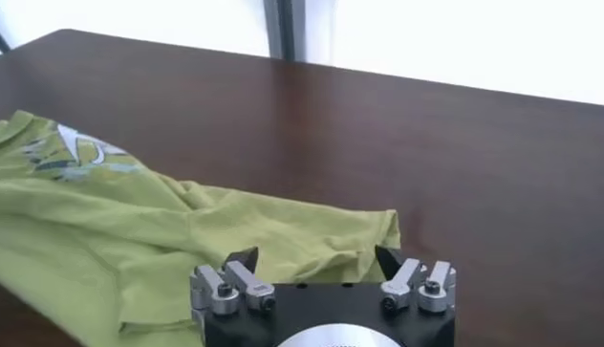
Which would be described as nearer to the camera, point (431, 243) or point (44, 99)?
point (431, 243)

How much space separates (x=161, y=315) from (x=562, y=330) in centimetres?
34.2

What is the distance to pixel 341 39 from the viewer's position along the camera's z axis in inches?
28.94

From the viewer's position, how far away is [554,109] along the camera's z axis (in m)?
0.477

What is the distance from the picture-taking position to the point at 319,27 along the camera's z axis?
73.7 cm

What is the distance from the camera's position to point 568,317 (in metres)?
0.266

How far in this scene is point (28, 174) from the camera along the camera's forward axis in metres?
0.394

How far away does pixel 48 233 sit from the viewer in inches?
13.56

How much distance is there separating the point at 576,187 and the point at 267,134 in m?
0.398

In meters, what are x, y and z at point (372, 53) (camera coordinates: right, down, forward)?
(0.161, -0.276, 0.726)

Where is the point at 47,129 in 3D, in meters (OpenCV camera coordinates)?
(-0.372, -0.064, 0.458)

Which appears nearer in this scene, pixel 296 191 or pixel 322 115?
pixel 296 191

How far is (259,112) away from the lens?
1.686 feet

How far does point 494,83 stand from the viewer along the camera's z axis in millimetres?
658

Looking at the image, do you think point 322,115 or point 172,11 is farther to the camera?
point 172,11

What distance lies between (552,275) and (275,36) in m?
0.720

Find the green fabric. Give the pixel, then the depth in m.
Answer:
(301,232), 0.334 m

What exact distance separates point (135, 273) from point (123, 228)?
0.179 ft
